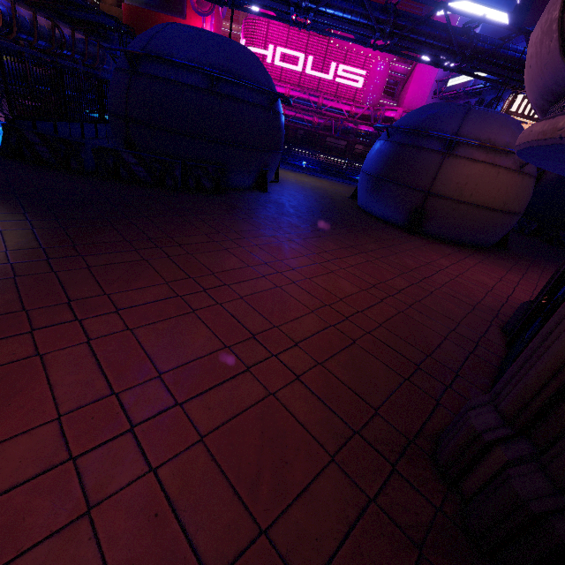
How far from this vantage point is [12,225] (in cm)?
520

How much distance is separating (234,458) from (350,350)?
7.46ft

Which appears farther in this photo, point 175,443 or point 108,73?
point 108,73

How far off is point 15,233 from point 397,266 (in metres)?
8.52

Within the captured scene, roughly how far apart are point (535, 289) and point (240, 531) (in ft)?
36.0

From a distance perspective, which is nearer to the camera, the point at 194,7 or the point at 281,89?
the point at 281,89

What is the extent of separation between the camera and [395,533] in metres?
2.28

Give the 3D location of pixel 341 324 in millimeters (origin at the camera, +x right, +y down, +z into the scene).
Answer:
(988, 706, 4754)

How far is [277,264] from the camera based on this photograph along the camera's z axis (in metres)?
6.29

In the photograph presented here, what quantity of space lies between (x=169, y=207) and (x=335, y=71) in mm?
44926

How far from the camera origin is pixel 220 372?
130 inches

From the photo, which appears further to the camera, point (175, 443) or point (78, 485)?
point (175, 443)

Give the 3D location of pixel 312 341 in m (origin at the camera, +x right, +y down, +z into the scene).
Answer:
(0.45, 0.87, 4.20)

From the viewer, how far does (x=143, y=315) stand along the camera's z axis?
3.86m

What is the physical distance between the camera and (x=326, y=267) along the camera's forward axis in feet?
22.1

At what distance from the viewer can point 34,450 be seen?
2225mm

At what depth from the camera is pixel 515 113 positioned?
2061cm

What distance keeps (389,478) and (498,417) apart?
1.12 meters

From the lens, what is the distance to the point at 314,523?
222cm

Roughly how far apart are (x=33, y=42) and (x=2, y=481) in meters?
26.4

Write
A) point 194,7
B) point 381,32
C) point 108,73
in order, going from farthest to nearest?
1. point 194,7
2. point 108,73
3. point 381,32

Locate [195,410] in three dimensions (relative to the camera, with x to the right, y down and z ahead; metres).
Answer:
(-0.87, 1.28, 2.83)

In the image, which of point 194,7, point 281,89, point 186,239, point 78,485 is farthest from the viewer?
point 194,7
